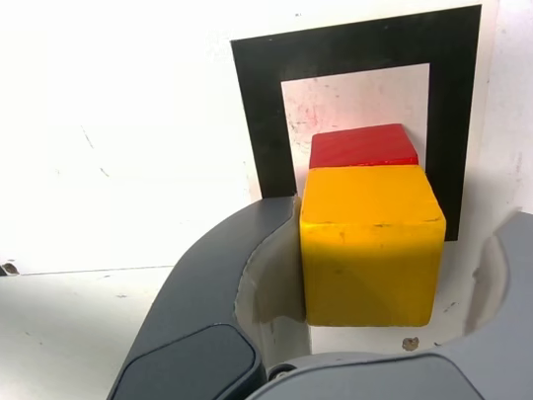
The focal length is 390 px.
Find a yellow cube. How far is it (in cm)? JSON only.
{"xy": [371, 220], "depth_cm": 10.6}
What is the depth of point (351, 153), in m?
0.15
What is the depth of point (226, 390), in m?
0.06
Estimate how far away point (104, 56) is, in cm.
16.2
